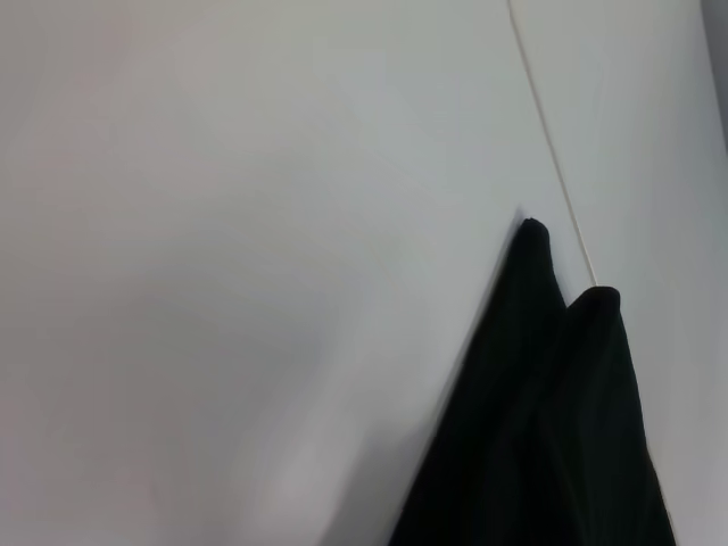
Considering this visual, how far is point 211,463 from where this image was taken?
0.482 feet

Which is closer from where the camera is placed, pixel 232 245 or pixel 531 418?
pixel 232 245

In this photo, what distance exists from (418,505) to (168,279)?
110mm

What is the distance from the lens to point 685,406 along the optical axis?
0.538m

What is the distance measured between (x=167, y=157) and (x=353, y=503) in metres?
0.103

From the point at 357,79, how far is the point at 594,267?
8.59 inches

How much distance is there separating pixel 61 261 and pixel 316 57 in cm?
9.6

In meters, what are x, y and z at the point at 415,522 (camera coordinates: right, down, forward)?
(0.017, 0.072, 0.203)

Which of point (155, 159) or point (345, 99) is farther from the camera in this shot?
point (345, 99)

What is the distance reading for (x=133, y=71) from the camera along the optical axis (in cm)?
13.9

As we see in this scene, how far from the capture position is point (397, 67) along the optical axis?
22.4 centimetres

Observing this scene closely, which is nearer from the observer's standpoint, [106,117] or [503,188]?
[106,117]

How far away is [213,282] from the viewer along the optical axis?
0.151 meters

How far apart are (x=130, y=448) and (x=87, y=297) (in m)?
0.030

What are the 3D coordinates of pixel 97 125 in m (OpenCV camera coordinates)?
(-0.049, -0.028, 0.131)

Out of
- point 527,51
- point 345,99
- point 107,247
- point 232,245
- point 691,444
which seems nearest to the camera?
point 107,247

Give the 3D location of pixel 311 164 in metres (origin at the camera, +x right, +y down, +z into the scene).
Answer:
(-0.012, -0.030, 0.183)

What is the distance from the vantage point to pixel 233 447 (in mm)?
153

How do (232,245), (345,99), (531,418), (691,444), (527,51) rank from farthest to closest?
(691,444)
(527,51)
(531,418)
(345,99)
(232,245)

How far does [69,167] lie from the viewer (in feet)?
0.412

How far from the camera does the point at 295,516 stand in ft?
0.548

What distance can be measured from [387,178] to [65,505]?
13.1 cm

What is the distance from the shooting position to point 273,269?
16.8 cm
